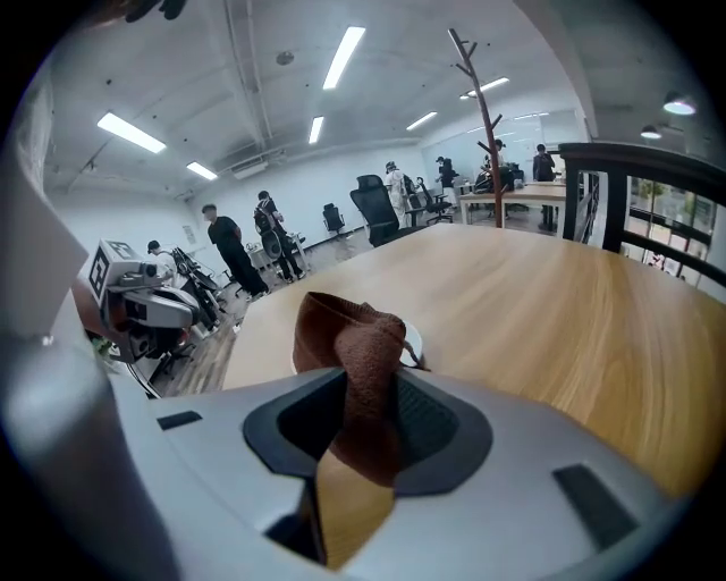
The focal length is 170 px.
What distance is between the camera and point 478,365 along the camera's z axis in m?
0.16

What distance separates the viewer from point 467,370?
0.517 ft

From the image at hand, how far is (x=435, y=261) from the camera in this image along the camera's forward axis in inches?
15.75

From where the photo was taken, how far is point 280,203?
447.4 centimetres

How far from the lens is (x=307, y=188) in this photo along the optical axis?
457.7cm

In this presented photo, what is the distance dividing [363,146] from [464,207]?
483.5 cm

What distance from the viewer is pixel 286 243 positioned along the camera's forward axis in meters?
2.94

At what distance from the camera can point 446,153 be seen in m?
4.57

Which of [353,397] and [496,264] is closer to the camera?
[353,397]

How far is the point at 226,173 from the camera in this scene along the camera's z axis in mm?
3585

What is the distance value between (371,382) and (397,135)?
7.00m

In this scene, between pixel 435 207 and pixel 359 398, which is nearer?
pixel 359 398

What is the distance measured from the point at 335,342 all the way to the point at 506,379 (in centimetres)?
17.3

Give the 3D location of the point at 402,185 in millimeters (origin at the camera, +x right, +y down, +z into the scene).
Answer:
(661, -1905, 2908)

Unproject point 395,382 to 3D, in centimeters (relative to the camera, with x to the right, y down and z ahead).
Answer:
(1.6, 5.5, 9.0)

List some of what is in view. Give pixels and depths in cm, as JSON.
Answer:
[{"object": "brown cloth", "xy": [346, 340], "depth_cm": 10.7}]

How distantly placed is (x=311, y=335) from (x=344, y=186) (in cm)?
573.8

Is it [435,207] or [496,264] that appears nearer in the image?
[496,264]
